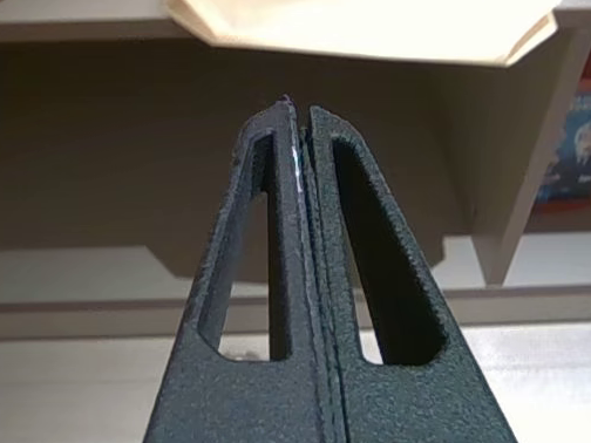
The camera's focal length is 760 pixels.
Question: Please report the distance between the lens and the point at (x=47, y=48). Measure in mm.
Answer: 1100

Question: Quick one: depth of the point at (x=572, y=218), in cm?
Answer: 93.9

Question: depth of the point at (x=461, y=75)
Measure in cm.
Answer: 91.6

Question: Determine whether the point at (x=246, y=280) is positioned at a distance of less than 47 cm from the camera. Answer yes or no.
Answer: no

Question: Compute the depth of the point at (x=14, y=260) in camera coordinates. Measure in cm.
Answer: 85.4

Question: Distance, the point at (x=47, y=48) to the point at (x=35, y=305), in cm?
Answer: 45.4

